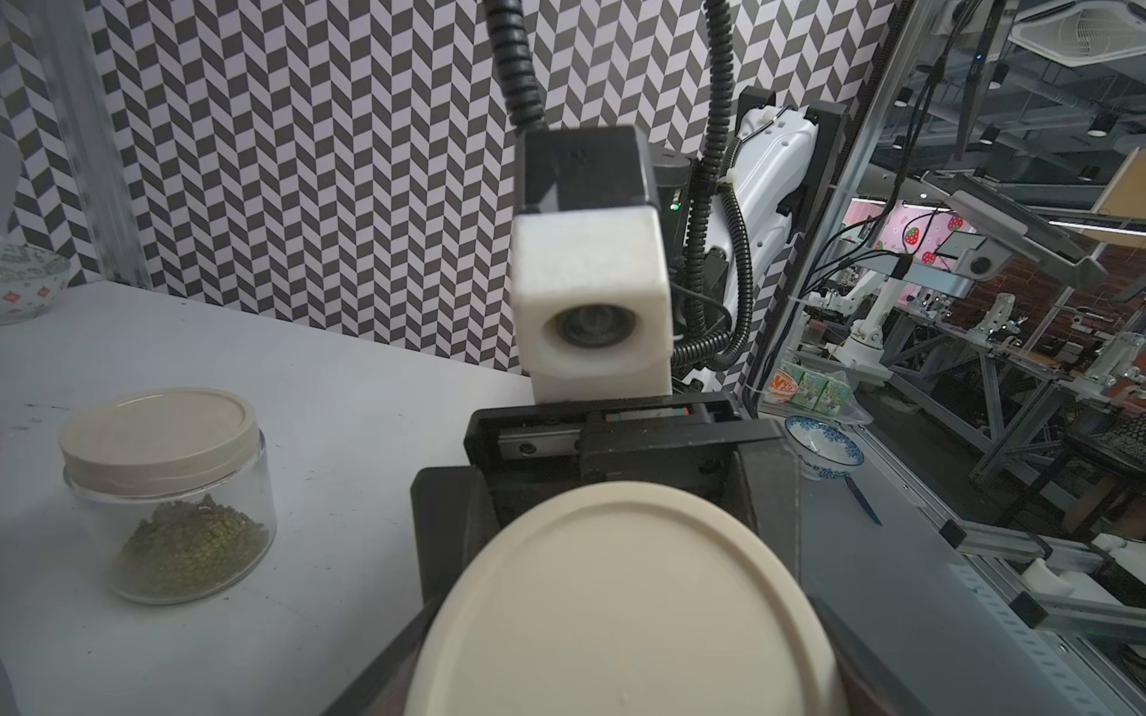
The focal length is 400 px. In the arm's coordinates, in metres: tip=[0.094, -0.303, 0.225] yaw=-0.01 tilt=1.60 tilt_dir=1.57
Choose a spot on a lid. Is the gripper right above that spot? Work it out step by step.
Lid: at (627, 605)
Going straight down, the gripper lands at: (600, 604)
Offset right in the picture ≈ 0.000 m
Offset up in the picture ≈ -0.015 m
Picture right, in the arm's axes = (cos(yaw), sin(yaw)) = (cos(-0.01), sin(-0.01)) = (1.000, -0.010)
Picture up, in the arm's axes = (-sin(yaw), cos(yaw)) = (0.010, 1.000)
Move = offset right · picture right + offset up · picture up = 0.000 · (1.000, -0.010) + (-0.015) · (0.010, 1.000) = (0.000, -0.015) m
New position = tip + move = (0.094, -0.303) + (0.000, -0.015) = (0.094, -0.318) m
Distance to move = √(0.000² + (-0.015)²) = 0.015 m
Lined up (within 0.02 m)? 0.015 < 0.02, so yes
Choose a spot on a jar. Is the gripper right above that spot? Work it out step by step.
Jar: at (165, 453)
Going straight down, the gripper lands at: (600, 604)
Offset right in the picture ≈ -0.222 m
Offset up in the picture ≈ 0.116 m
Picture right, in the arm's axes = (cos(yaw), sin(yaw)) = (cos(-0.01), sin(-0.01)) = (1.000, -0.010)
Picture up, in the arm's axes = (-sin(yaw), cos(yaw)) = (0.010, 1.000)
Move = offset right · picture right + offset up · picture up = -0.222 · (1.000, -0.010) + 0.116 · (0.010, 1.000) = (-0.221, 0.118) m
New position = tip + move = (0.094, -0.303) + (-0.221, 0.118) = (-0.127, -0.185) m
Distance to move = √((-0.221)² + 0.118²) = 0.251 m
Lined up (within 0.02 m)? 0.251 ≥ 0.02, so no
